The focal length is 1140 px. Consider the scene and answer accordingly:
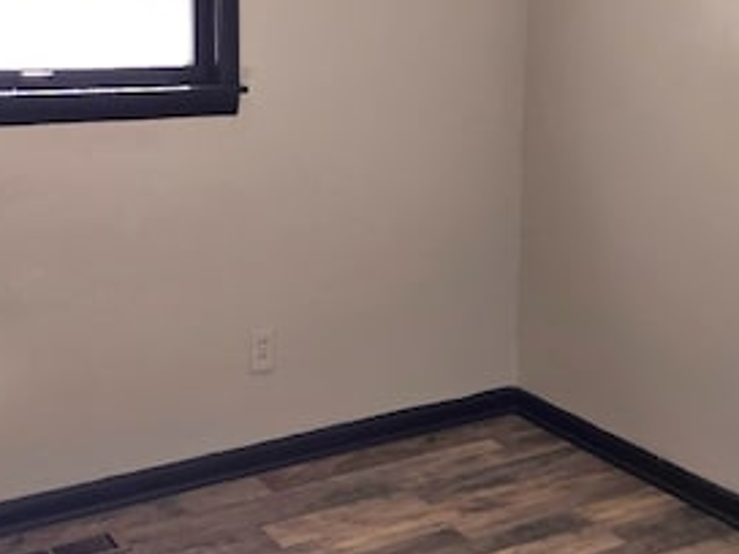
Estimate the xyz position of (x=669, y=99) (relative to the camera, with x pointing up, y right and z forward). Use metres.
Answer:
(0.48, 0.81, 3.02)

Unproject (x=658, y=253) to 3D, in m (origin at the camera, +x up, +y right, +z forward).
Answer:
(0.07, 0.79, 3.13)

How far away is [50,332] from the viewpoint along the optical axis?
9.58 feet

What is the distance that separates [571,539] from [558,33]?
4.76 ft

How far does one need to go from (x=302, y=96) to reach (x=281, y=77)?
9 cm

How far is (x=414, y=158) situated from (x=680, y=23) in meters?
0.88

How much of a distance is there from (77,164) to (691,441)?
177cm

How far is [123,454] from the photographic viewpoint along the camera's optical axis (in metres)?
3.10

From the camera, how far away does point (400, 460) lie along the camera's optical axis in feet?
11.2

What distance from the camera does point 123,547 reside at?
2.89 meters

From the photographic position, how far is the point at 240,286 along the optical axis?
125 inches

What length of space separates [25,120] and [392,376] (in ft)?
4.45

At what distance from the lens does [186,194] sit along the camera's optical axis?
3.03 m

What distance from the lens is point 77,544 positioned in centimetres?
290

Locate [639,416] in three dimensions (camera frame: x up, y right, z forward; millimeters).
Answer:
(-391, 767, 3288)

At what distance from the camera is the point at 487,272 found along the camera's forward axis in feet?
11.9

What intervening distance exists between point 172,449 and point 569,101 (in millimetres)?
1511

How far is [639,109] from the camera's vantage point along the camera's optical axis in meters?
3.12
